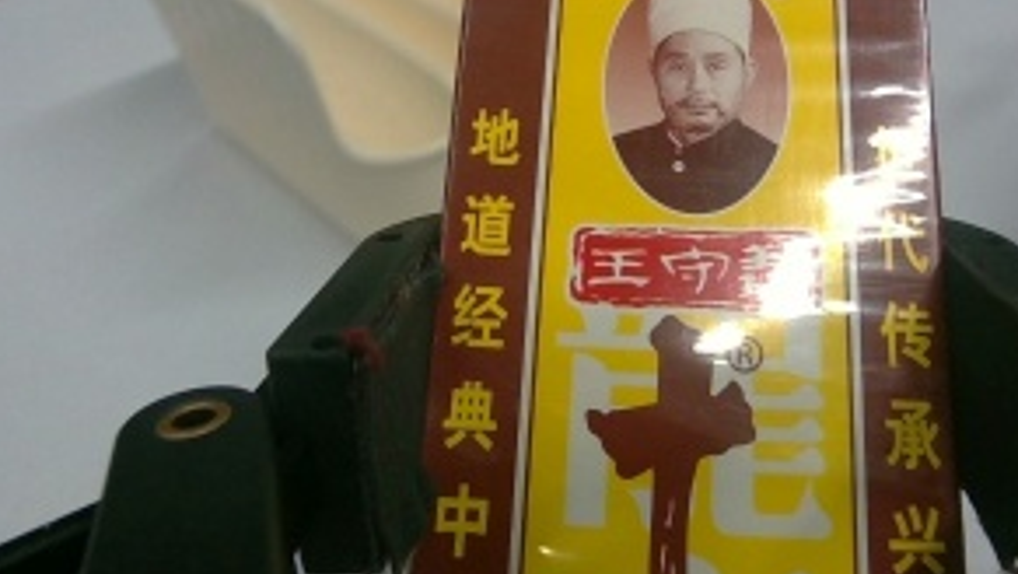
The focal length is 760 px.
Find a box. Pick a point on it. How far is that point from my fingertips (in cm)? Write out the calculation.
Where the fingertips would meet: at (673, 296), depth ≈ 11.4 cm
Box: at (687, 435), depth ≈ 7.5 cm
Forward = object depth - fingertip depth = 7.5 - 11.4 = -3.9 cm
Right of the fingertips ≈ -0.2 cm
Down from the fingertips ≈ 1.1 cm
Straight-line distance = √(forward² + right² + down²) = √((-3.9)² + (-0.2)² + 1.1²) = 4.1 cm
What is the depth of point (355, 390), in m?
0.06
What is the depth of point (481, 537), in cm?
7.4
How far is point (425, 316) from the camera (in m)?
0.08
